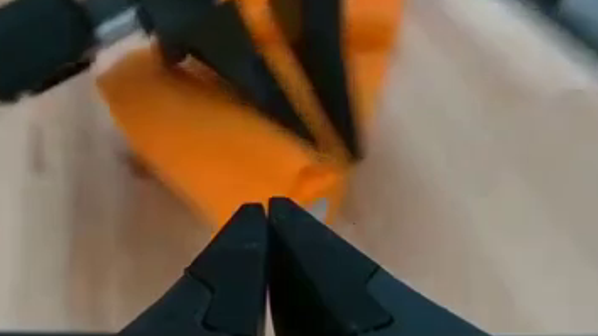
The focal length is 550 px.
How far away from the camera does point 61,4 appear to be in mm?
155

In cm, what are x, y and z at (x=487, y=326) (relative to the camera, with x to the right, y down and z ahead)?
(5.6, 4.7, 17.7)

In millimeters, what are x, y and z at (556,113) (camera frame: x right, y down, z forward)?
(105, -23, 242)

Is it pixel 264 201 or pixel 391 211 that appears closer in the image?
pixel 264 201

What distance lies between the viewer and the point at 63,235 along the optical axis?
0.671ft

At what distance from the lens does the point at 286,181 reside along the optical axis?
0.177m

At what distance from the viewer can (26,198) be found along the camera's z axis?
0.716ft

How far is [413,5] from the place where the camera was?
307 mm

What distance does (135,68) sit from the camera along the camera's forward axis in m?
0.209

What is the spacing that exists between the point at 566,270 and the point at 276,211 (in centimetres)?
13.2

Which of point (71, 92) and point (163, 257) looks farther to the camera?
point (71, 92)

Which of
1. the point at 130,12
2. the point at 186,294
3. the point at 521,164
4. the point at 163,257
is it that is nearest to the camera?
the point at 186,294

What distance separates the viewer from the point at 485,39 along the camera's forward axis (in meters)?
0.281

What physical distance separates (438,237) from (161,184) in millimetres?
108

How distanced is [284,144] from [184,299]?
0.122 meters

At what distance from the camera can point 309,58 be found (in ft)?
0.631

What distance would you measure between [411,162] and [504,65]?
3.13 inches

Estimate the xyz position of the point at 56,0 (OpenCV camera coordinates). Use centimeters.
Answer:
(-7.3, -5.1, 15.5)

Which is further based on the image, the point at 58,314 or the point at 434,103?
the point at 434,103

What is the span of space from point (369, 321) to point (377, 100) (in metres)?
0.198

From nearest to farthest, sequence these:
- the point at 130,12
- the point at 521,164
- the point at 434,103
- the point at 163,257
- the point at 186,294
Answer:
the point at 186,294 → the point at 130,12 → the point at 163,257 → the point at 521,164 → the point at 434,103

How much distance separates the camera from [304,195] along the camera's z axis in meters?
0.180
